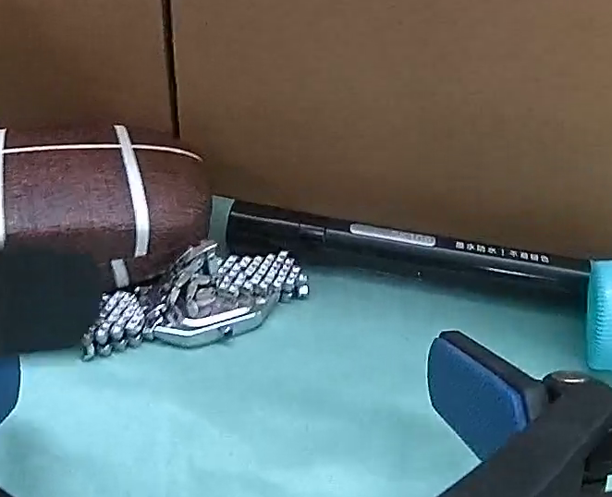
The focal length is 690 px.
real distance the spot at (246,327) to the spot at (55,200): 61 mm.
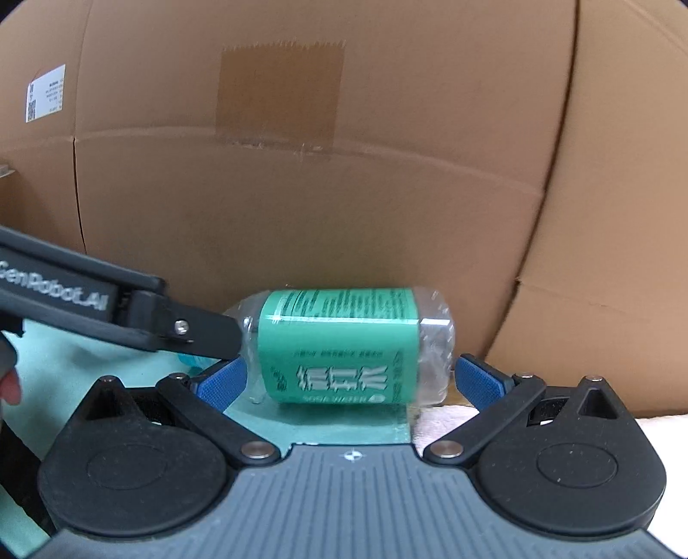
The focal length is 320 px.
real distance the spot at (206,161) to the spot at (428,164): 104 mm.
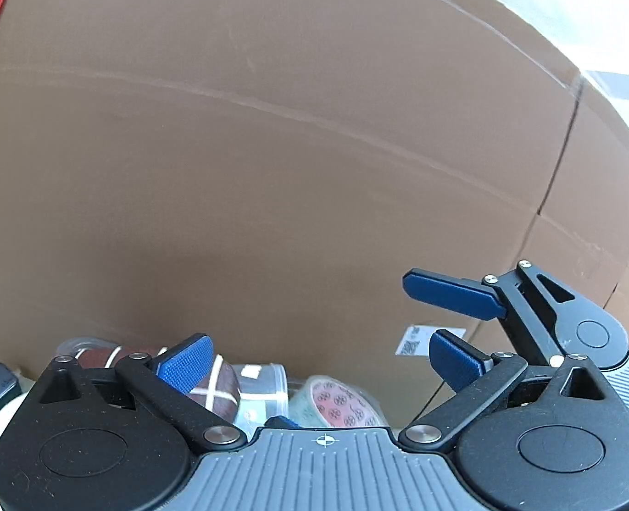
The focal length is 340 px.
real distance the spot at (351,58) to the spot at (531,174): 221 mm.
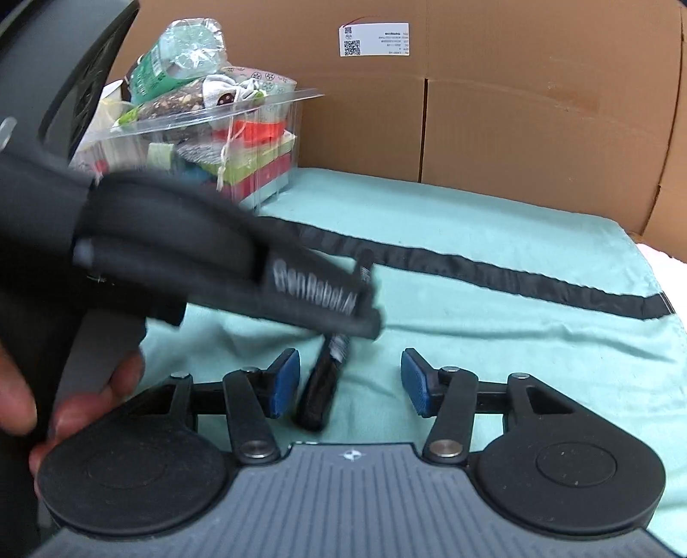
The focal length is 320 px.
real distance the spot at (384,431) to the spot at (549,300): 135 mm.
